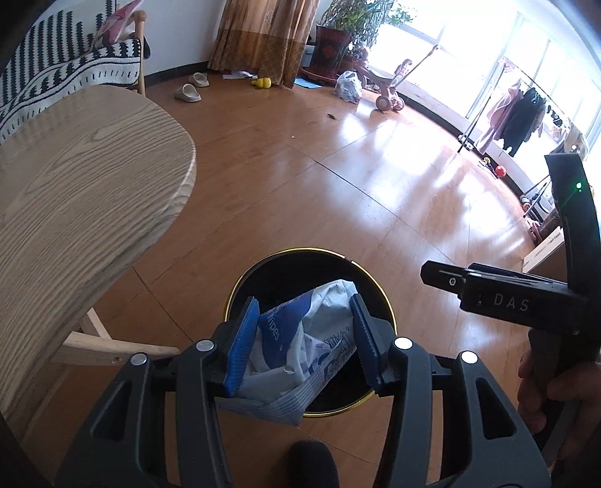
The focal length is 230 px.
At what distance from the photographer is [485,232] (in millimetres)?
1060

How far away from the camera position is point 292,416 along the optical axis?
77 mm

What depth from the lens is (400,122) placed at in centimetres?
169.9

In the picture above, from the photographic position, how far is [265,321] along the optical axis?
0.347 feet

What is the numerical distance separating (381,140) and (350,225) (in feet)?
2.804

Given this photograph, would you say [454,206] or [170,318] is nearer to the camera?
[170,318]

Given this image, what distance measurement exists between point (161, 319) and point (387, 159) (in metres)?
1.241

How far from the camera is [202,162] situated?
2.587 ft

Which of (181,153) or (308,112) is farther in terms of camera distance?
(308,112)

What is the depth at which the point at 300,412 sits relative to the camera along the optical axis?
0.257ft

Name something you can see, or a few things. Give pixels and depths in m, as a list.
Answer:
- crumpled wipes packet (301, 342): 0.093 m

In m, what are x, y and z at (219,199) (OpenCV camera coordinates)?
(-0.259, -0.142, 0.700)

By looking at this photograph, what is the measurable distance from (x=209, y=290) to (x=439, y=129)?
2847 mm

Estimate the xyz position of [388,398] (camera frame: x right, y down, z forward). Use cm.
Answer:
(22.4, 39.6, 46.3)

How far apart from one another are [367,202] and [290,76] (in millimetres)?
1272

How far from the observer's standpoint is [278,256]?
0.333m

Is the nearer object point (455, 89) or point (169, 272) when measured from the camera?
point (169, 272)

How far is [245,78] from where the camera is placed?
4.938 ft
